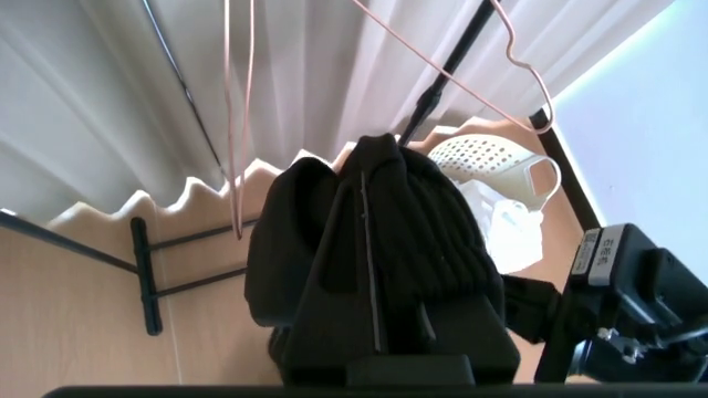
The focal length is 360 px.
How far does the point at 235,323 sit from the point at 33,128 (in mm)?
782

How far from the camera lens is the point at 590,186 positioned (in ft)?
4.897

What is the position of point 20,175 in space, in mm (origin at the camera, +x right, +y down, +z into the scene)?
(-916, -67, 1003)

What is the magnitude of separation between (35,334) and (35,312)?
0.069 metres

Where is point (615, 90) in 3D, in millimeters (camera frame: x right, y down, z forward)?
(975, -400, 1307)

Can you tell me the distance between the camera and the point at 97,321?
116.5 centimetres

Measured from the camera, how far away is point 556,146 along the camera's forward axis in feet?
5.274

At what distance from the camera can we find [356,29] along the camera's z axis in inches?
31.42

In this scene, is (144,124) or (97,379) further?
(97,379)

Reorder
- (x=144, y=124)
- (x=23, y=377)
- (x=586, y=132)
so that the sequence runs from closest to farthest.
(x=144, y=124), (x=23, y=377), (x=586, y=132)

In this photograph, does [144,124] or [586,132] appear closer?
[144,124]

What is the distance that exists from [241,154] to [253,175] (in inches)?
7.53

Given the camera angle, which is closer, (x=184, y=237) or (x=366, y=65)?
(x=366, y=65)

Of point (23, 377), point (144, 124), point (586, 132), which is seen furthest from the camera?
point (586, 132)

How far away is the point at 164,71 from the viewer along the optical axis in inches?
28.16

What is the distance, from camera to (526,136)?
5.565ft

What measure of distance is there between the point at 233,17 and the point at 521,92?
1.157 meters

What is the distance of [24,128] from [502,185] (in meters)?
1.405

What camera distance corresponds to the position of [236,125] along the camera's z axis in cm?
104.6

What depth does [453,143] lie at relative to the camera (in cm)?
125.7

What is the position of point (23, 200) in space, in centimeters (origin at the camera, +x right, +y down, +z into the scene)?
(-99.1, 0.4, 109.6)

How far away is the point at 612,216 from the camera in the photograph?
143.4 cm

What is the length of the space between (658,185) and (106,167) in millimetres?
1795
